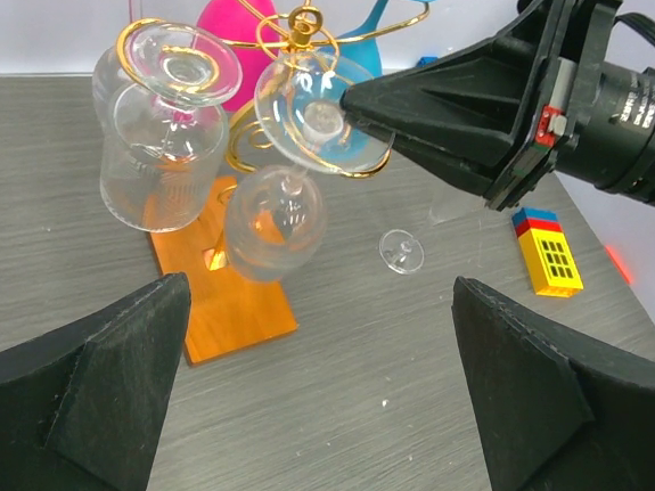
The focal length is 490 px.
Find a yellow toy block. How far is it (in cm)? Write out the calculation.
Pixel: (554, 273)
Edge pixels: (539, 230), (562, 297)
Size in the image = √((562 − 539)² + (297 − 230)²) = 71 px
Real size ≈ 10.5 cm
Distance = focal length × real size / size in the image = 490 × 10.5 / 71 = 72.5 cm
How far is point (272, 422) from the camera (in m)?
0.50
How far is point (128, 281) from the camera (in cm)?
52.5
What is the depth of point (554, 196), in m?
0.87
